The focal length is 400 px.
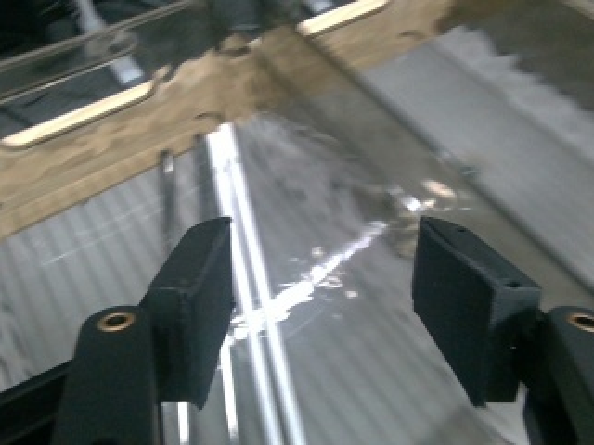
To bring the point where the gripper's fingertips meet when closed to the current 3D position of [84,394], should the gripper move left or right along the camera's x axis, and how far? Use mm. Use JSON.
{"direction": "left", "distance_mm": 35}

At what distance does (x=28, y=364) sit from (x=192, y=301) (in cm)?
15.4

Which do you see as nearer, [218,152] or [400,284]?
[400,284]

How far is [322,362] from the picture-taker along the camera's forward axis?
0.612 ft

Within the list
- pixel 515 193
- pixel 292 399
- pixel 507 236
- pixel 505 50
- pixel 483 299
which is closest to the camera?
pixel 483 299

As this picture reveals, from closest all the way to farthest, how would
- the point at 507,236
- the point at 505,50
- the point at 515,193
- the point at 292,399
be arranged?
the point at 507,236 < the point at 292,399 < the point at 515,193 < the point at 505,50

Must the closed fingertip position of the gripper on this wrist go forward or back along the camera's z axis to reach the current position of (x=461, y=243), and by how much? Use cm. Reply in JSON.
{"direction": "back", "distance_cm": 2.6}

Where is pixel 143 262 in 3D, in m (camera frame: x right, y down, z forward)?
(-0.079, 0.021, 0.206)

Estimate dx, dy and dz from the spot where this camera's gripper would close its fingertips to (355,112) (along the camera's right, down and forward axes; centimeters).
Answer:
(2.0, -5.8, 7.2)

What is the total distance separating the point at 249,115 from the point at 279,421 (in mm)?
178

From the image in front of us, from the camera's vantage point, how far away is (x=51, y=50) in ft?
0.578

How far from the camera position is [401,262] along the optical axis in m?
0.216

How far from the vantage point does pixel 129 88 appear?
21.5 cm

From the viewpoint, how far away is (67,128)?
21.1cm

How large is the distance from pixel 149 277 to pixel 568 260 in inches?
8.82

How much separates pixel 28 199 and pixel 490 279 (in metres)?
0.238

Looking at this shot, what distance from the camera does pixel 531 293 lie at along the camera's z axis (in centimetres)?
7.1

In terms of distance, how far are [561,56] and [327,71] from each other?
0.160m

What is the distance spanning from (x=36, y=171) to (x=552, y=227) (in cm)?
29.0

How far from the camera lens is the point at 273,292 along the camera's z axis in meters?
0.203

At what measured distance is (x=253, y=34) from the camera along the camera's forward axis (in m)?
0.213

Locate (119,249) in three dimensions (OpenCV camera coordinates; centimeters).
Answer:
(-9.3, 1.4, 21.0)

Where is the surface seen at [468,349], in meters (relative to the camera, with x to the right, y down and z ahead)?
(0.033, 0.025, 0.079)

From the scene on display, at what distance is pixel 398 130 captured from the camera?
0.167 metres

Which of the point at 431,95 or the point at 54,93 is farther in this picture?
the point at 431,95

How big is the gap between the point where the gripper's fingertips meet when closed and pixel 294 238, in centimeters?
10.5
